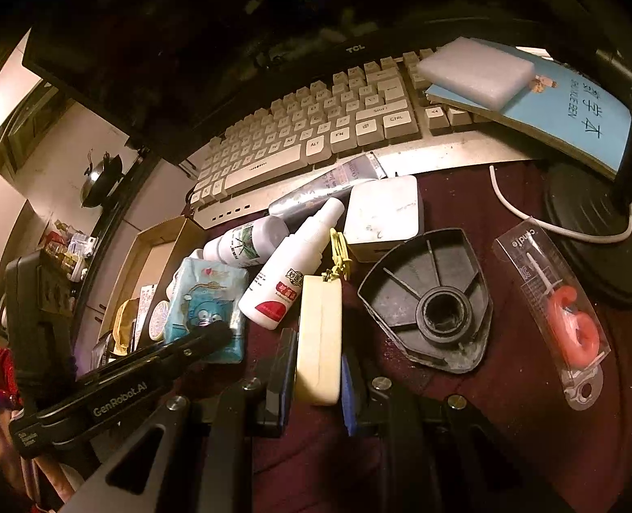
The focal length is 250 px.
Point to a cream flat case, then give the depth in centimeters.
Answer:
[318, 320], 10.4 centimeters

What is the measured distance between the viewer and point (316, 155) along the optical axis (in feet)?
0.655

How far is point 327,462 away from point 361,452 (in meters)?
0.020

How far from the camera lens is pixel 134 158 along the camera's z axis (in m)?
1.131

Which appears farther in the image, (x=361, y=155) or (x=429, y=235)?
(x=361, y=155)

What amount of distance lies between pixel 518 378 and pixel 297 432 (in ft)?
0.403

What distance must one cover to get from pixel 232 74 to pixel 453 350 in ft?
1.091

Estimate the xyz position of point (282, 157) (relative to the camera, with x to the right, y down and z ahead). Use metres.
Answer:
(-0.031, -0.093, 0.219)

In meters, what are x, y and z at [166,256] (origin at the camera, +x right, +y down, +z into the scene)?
(-0.218, -0.002, 0.320)

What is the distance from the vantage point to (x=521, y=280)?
0.306ft

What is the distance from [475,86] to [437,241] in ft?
0.388

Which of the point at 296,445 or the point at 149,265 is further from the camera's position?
the point at 149,265

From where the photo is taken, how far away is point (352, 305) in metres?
0.144

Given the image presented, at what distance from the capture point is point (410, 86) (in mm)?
178

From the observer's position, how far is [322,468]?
0.328 feet

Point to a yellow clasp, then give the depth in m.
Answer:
(339, 251), 0.135 m

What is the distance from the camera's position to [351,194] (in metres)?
0.160

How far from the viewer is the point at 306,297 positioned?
4.40 inches

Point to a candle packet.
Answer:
(562, 316)

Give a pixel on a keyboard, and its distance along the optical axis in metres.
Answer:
[318,129], 0.207 metres

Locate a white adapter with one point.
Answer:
(383, 215)

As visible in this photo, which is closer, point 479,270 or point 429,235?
point 479,270
